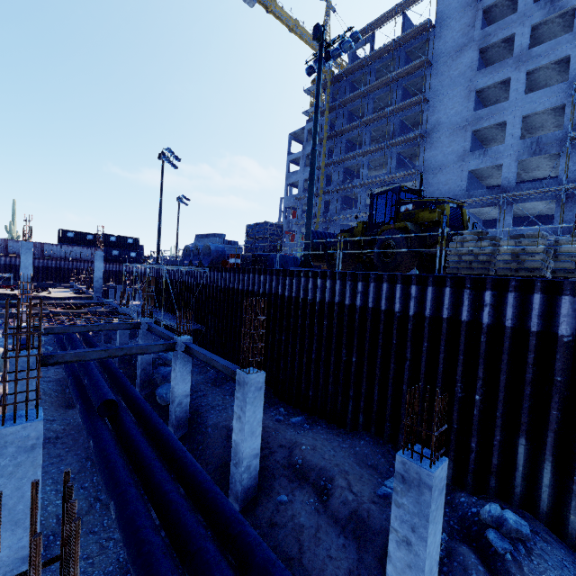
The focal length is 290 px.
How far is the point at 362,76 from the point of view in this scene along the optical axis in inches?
1578

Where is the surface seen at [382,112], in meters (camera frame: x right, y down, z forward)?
(11.39, -21.31, 34.88)

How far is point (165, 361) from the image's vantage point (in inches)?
749

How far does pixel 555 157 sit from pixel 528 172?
11.7 feet

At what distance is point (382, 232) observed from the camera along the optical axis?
42.9 ft

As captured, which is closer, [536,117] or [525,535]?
[525,535]

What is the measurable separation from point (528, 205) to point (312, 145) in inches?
1050

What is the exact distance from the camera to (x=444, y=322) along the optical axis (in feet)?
27.8

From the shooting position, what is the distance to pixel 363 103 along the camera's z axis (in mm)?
38625

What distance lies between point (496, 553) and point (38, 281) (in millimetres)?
55546

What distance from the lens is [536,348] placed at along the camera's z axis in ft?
22.9

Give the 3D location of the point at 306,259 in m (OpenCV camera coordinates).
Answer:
(0.88, -1.36, 13.80)

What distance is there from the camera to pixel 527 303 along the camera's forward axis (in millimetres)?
7160

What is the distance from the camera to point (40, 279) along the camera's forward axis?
42625mm

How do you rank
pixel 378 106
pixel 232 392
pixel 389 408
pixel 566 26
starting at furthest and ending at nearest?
pixel 378 106 → pixel 566 26 → pixel 232 392 → pixel 389 408

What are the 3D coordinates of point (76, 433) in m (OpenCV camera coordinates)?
(-9.36, 6.42, 12.72)

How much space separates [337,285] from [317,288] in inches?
48.6

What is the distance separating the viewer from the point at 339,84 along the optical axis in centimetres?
4188

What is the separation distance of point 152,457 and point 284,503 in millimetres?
4118

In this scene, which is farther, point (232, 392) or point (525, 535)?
point (232, 392)

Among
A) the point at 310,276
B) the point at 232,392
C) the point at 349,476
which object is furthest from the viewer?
the point at 232,392

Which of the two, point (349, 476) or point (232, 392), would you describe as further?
point (232, 392)

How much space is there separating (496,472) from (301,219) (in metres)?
42.9
